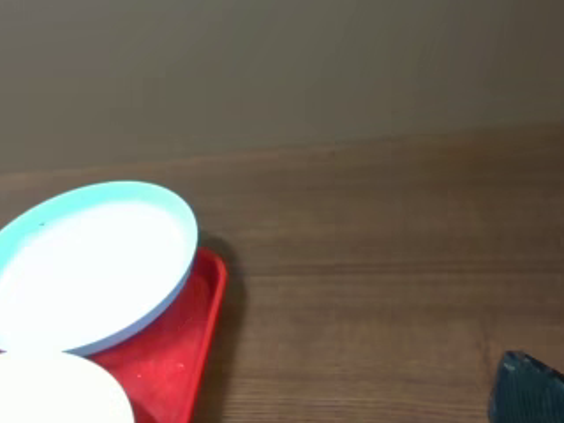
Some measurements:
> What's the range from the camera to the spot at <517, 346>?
34.9 cm
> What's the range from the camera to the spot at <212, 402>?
33.4 cm
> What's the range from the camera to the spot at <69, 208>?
48.5 cm
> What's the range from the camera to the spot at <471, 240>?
44.3 cm
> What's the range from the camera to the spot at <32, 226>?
47.0 cm
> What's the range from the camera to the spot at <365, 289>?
40.7 cm
